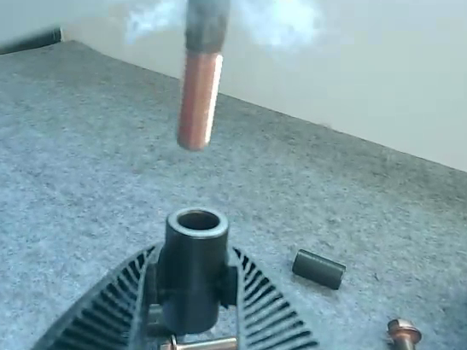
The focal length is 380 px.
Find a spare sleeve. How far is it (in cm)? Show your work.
Pixel: (319, 269)
Endpoints: (313, 282), (323, 257)
Apparent size = sqrt((323 - 313)^2 + (282 - 257)^2) = 27 px
Actual size ≈ 1.9 cm
Depth = focal length * actual size / apparent size = 380 * 1.9 / 27 = 26.7 cm
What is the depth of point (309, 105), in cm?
49.4
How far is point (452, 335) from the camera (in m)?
0.248
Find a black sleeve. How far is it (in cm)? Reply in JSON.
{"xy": [196, 270], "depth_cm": 11.6}
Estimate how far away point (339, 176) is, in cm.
39.7
